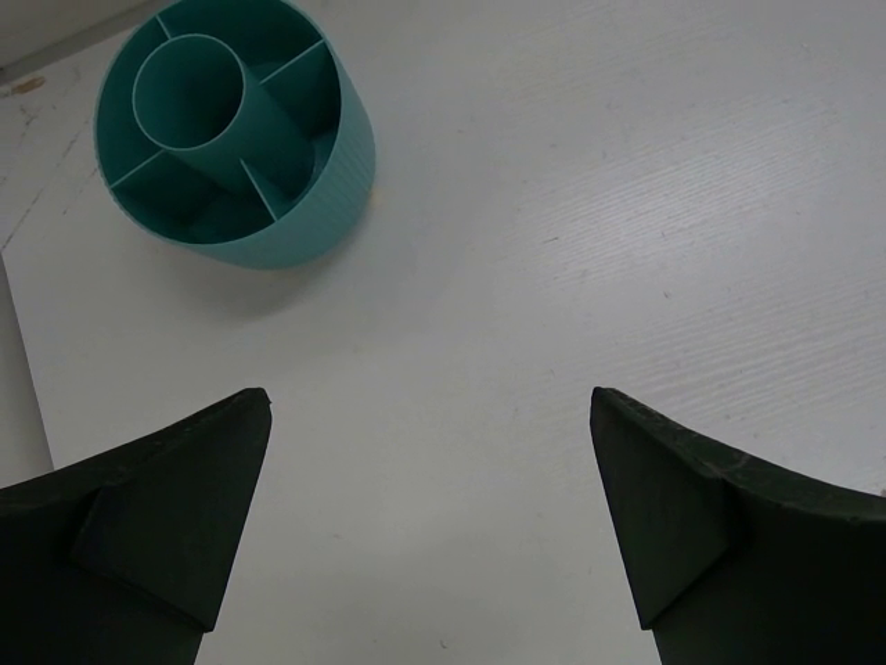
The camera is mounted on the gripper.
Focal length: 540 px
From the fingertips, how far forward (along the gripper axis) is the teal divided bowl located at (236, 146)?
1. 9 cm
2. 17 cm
2. 17 cm

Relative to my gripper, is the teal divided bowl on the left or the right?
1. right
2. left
2. left

